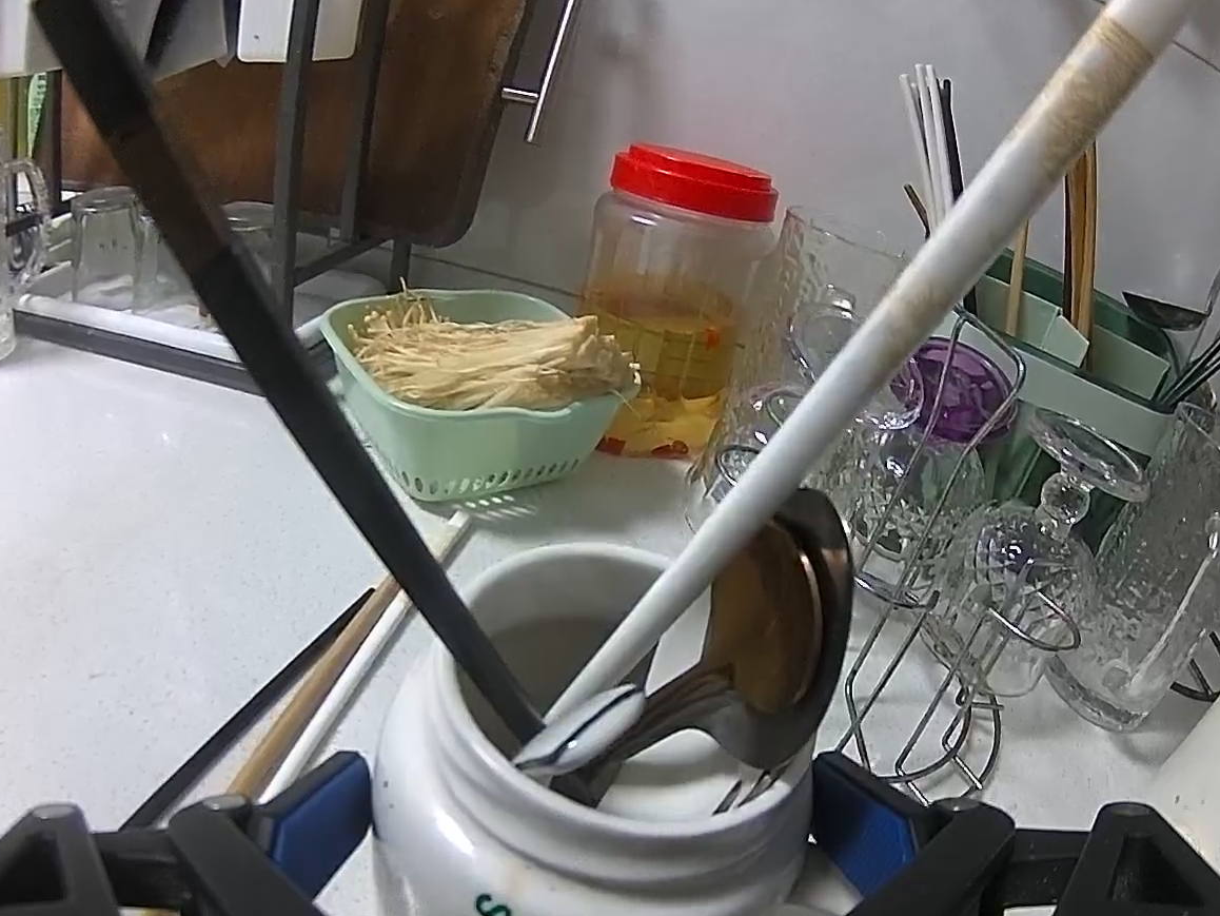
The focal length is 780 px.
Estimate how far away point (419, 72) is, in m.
0.381
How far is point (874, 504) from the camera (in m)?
0.300
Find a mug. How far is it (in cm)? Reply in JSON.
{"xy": [499, 877], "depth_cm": 10.1}
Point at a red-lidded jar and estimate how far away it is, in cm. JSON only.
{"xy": [681, 225], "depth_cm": 36.6}
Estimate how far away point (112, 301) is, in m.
0.451
